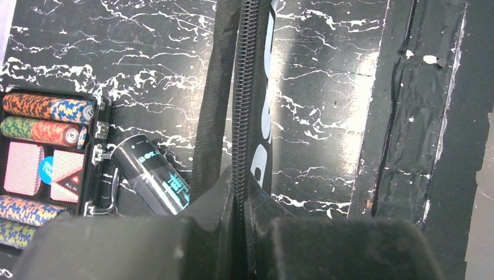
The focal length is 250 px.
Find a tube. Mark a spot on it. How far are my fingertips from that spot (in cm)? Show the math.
Where the fingertips would meet: pixel (238, 172), depth ≈ 14.9 cm
Tube: pixel (152, 182), depth ≈ 36.4 cm
Ahead = object depth - fingertip depth = 36.4 - 14.9 = 21.5 cm
Right of the fingertips ≈ -12.7 cm
Down from the fingertips ≈ 3.9 cm
Straight-line distance = √(ahead² + right² + down²) = √(21.5² + (-12.7)² + 3.9²) = 25.3 cm
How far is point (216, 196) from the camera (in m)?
0.096
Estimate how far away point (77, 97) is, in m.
0.440
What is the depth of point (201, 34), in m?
0.430
